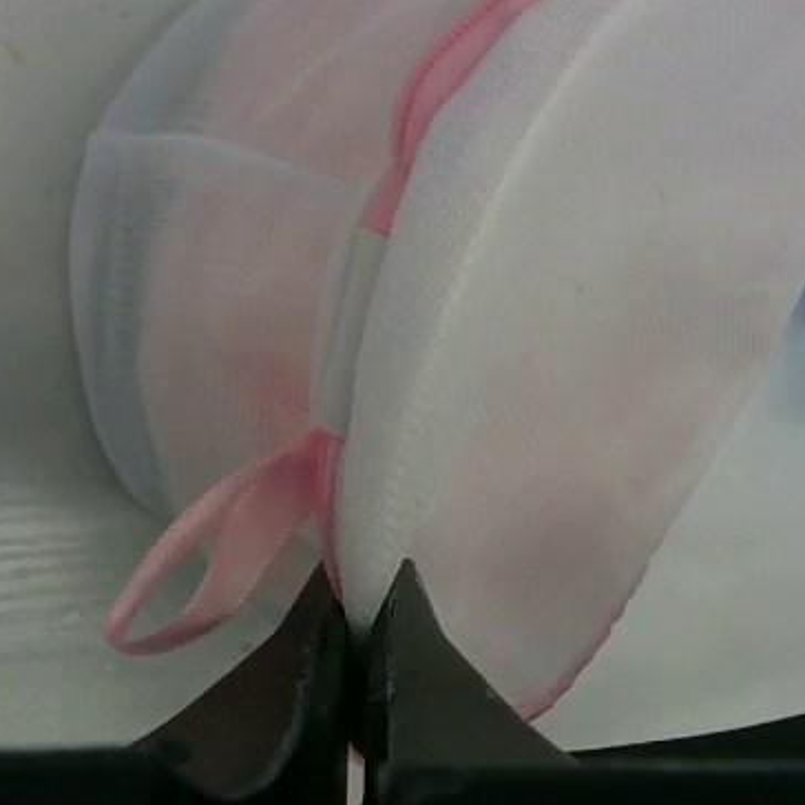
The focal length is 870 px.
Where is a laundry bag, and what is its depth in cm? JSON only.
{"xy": [452, 211], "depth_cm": 11.3}
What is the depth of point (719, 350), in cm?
20.5
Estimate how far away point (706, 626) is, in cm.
44.5
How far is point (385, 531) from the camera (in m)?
0.121
